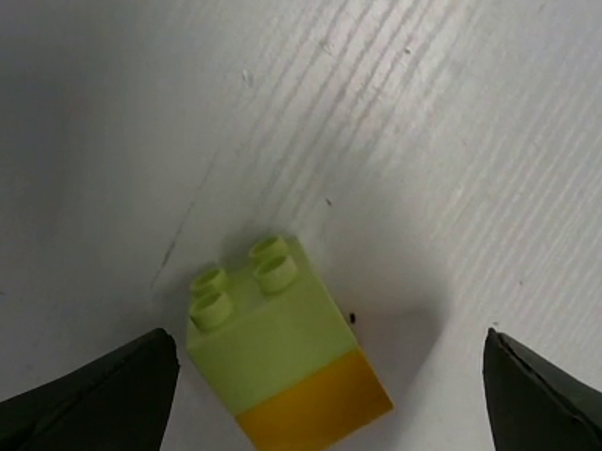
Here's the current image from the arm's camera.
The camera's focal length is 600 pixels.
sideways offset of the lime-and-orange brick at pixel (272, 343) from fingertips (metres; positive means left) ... 0.011
